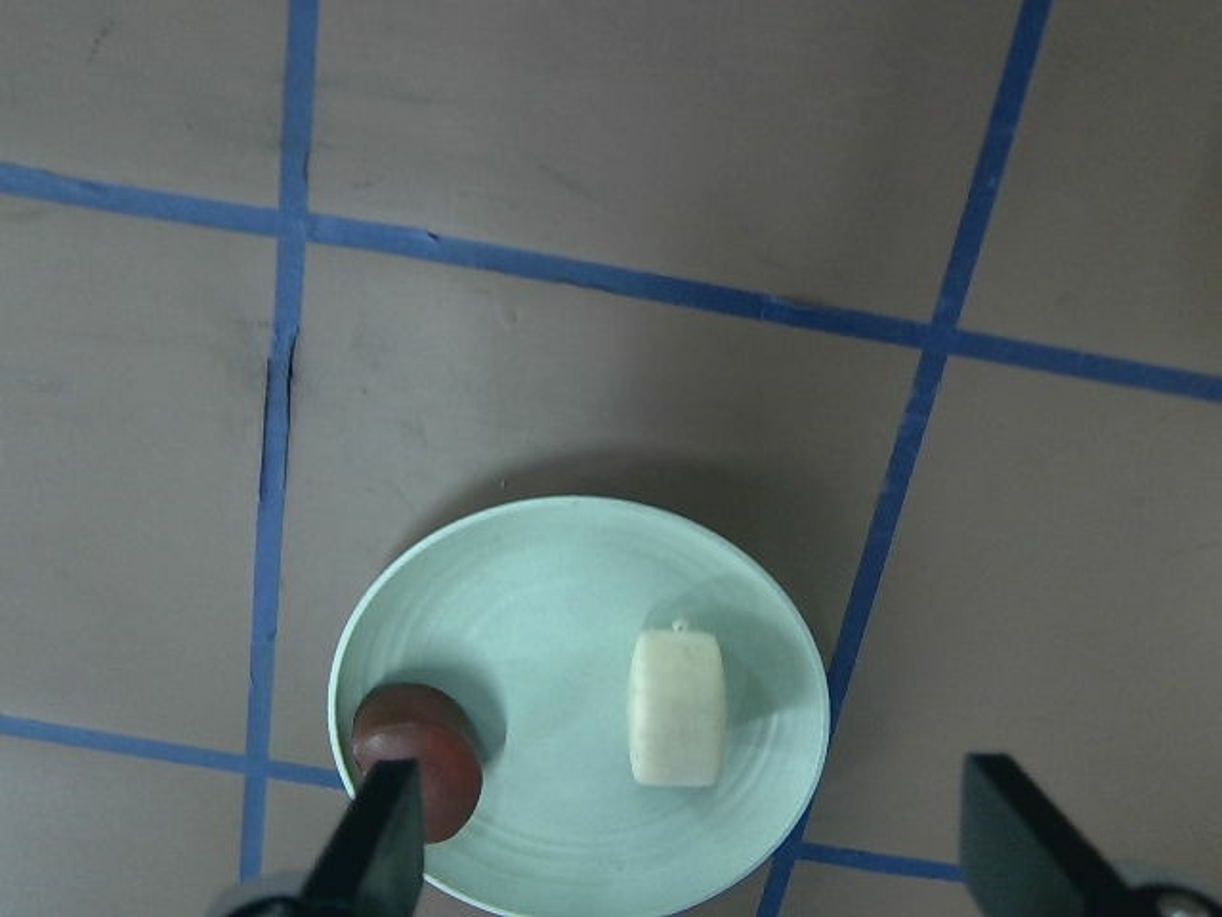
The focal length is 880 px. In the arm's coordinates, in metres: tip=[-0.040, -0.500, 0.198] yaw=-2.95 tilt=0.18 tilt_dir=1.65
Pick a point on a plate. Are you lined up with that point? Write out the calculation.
Plate: pixel (520, 606)
Going straight down, the gripper lands at: (657, 468)
Offset right in the picture ≈ -0.057 m
Offset up in the picture ≈ -0.058 m
Picture right, in the arm's axes = (cos(yaw), sin(yaw)) = (cos(-2.95), sin(-2.95)) = (-0.982, -0.190)
Picture up, in the arm's axes = (-sin(yaw), cos(yaw)) = (0.190, -0.982)
Move = offset right × picture right + offset up × picture up = -0.057 × (-0.982, -0.190) + (-0.058) × (0.190, -0.982) = (0.045, 0.068) m
Goal = tip + move = (-0.040, -0.500) + (0.045, 0.068) = (0.005, -0.432) m
Length of the move = √(0.045² + 0.068²) = 0.082 m
Lined up (within 0.02 m)? 0.082 ≥ 0.02, so no
